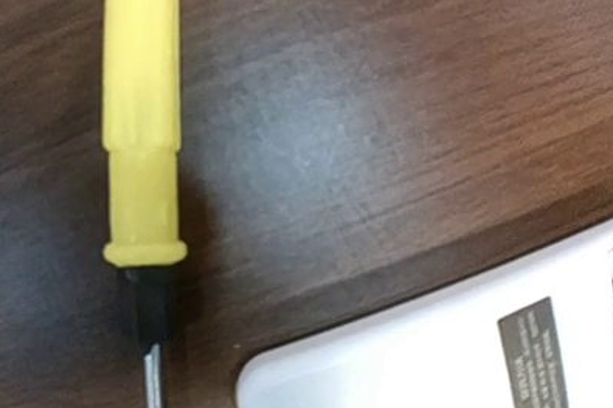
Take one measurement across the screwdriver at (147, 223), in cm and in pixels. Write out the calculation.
Physical size ~ 1.5 cm
Edge pixels: (110, 223), (177, 223)
Size in pixels = 177 - 110 = 67 px
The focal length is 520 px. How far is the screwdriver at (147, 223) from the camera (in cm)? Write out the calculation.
Distance from the camera = focal length * physical size / size in pixels = 520 * 1.5 / 67 = 11.6 cm
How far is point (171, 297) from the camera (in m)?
0.12
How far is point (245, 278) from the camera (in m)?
0.13
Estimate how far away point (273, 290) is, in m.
0.13
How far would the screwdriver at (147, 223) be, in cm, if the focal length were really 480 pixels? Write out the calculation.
Distance from the camera = focal length * physical size / size in pixels = 480 * 1.5 / 67 = 10.7 cm
